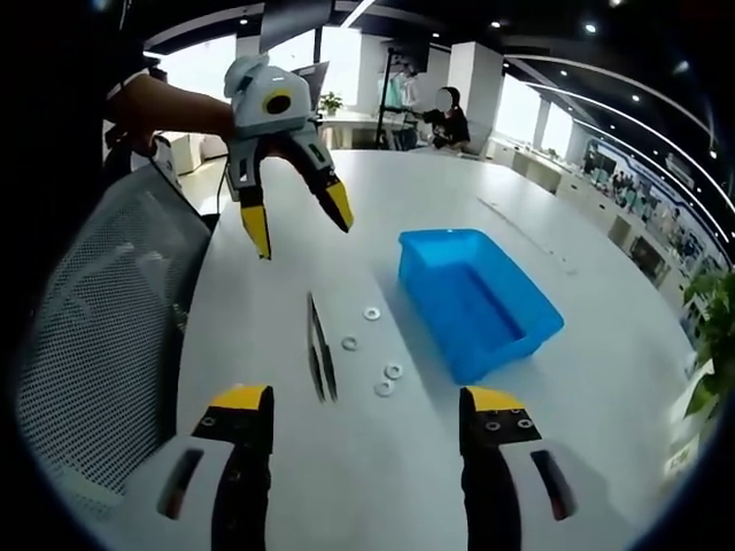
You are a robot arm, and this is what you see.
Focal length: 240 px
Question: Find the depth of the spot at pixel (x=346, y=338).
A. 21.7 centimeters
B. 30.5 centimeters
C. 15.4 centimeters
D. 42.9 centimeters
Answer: A.

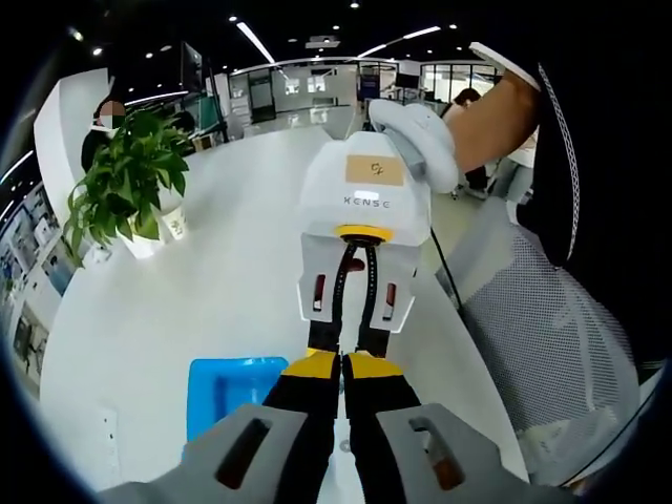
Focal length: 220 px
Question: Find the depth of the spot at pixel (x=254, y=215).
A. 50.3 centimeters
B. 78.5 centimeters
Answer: A.

